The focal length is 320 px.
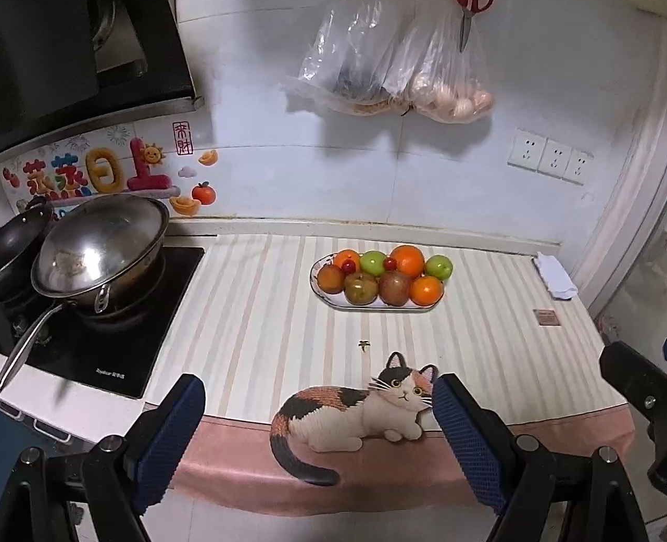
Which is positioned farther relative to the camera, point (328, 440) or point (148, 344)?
point (148, 344)

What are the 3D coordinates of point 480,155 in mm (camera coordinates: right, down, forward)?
(333, -261, 634)

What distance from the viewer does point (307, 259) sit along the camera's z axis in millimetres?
717

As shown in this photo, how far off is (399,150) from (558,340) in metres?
0.55

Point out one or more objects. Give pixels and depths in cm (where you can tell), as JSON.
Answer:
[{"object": "cat-shaped mat", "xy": [355, 412], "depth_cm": 45.9}, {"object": "steel wok", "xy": [102, 251], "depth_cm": 45.3}, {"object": "black pan", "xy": [4, 256]}, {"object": "oval white plate", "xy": [339, 301], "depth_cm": 61.3}]

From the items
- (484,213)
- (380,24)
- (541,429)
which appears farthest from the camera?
(484,213)

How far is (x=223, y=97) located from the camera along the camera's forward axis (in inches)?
21.82

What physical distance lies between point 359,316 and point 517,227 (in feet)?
1.70

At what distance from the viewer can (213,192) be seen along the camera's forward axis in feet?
2.33

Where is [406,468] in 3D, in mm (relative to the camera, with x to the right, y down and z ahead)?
(110, 283, 390)

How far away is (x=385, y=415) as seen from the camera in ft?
1.50

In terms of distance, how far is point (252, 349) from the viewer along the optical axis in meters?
0.53

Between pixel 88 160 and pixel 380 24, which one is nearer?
pixel 380 24

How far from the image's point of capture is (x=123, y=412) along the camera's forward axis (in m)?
0.41

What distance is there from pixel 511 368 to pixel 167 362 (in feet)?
2.09

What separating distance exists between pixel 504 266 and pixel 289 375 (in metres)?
0.61

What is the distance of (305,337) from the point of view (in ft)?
1.84

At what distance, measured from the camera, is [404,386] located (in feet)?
1.63
